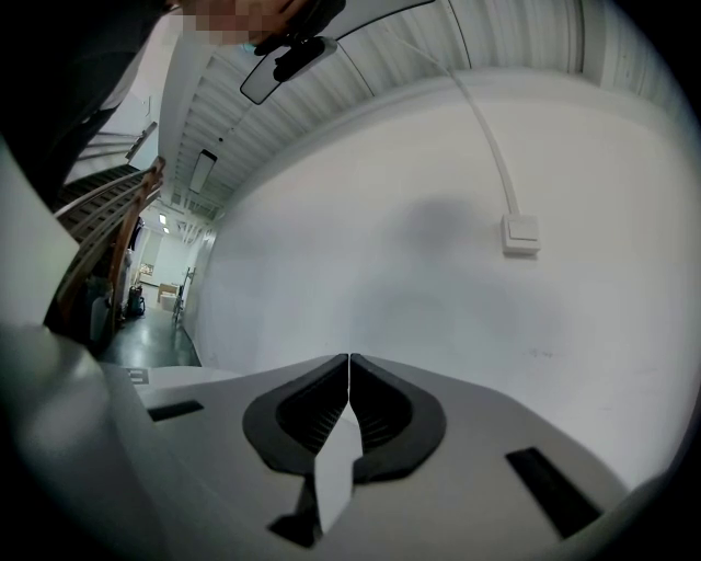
What's the camera depth reading for the spot at 455,208, in millimetres?
410 millimeters
Depth ordering question: the spot at 318,180 in front of the spot at 461,322 relative to the camera?
no
Is the wall seen at 438,252 at less than 200 millimeters from the camera?
no
distance camera the spot at 473,215
Use millimetres.
377 millimeters
